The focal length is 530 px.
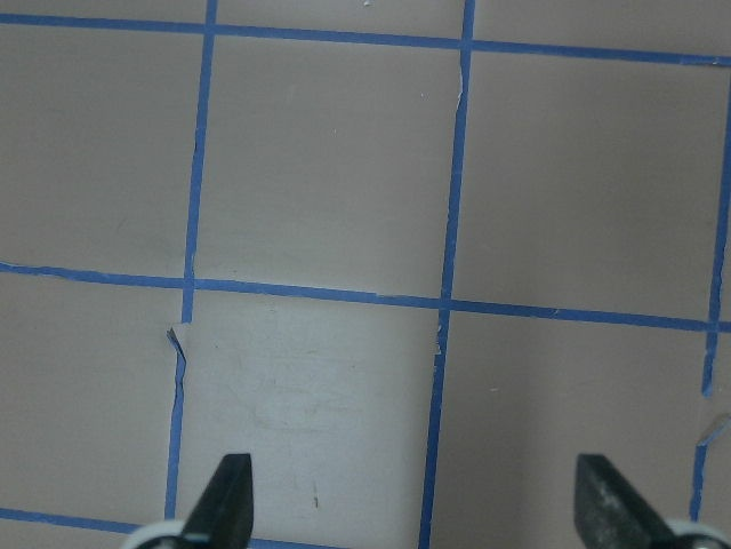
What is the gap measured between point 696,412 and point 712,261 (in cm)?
13.7

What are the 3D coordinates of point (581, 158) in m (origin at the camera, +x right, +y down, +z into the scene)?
(0.192, -0.105, 0.480)

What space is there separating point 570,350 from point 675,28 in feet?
1.010

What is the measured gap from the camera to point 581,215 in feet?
1.575

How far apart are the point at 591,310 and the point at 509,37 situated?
0.853 feet

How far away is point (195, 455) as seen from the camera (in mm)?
496

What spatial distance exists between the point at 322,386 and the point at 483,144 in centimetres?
26.7

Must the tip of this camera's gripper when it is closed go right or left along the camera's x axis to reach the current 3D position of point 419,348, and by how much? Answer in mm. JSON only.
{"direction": "right", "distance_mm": 33}

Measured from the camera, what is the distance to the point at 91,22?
50.0 centimetres

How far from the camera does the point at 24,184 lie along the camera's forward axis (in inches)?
19.81

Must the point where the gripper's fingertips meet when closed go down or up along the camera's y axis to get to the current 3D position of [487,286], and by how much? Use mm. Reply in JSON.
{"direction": "up", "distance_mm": 47}

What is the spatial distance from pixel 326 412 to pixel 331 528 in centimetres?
10.8

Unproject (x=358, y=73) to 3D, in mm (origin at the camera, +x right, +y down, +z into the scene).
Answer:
(-12, -185, 489)

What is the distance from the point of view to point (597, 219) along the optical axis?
0.479 meters

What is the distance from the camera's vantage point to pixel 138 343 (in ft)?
1.635

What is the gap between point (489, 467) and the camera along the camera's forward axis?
0.484 metres

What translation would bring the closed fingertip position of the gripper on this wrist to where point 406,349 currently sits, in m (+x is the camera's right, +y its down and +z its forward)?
(0.021, 0.011, 0.326)

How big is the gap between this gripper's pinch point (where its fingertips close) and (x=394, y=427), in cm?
33.7

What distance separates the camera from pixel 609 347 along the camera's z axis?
47.9 centimetres

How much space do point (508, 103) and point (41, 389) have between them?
515 mm

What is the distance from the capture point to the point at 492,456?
0.483 m

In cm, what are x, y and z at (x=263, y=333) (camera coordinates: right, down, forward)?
(-10.0, 5.6, 49.3)
